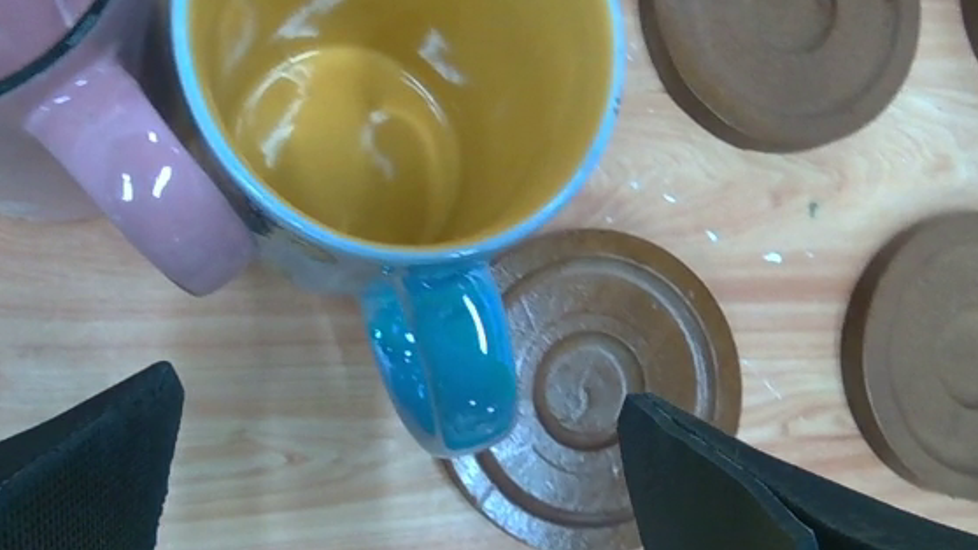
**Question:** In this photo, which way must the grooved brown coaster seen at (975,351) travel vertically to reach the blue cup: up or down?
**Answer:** Up

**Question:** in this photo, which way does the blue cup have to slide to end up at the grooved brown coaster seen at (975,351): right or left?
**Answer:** Right

